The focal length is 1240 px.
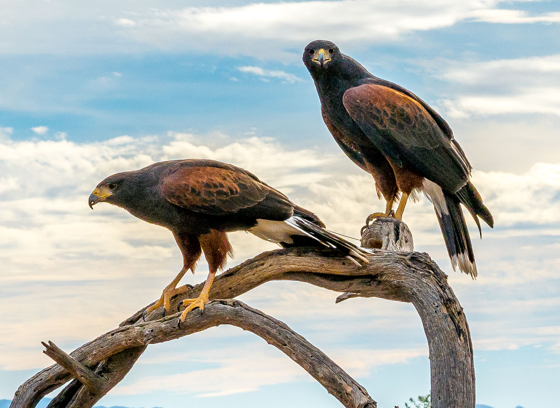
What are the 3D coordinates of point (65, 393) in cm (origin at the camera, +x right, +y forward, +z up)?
(-181, 1050, -160)

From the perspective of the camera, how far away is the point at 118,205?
30.9ft

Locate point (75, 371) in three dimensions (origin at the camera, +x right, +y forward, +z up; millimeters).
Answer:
(-1585, 9653, -1299)

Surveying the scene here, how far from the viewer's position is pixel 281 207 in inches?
362

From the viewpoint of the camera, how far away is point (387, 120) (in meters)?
10.7

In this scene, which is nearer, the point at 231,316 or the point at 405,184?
the point at 231,316

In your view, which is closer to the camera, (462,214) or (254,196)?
(254,196)

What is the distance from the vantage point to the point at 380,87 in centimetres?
1109

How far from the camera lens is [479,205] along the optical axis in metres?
11.1

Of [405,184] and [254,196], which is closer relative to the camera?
[254,196]

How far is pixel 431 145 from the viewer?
10.9 meters

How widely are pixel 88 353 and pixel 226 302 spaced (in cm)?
147

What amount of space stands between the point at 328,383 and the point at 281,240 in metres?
1.64

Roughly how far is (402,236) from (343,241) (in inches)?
61.5

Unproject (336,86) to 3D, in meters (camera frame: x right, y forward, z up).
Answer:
(0.51, 11.29, 1.07)

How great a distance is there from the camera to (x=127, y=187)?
922 cm

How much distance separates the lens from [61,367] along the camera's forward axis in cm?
1031

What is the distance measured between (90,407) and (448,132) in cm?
401

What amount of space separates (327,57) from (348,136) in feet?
2.59

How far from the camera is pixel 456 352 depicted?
9376mm

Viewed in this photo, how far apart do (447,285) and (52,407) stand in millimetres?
3443
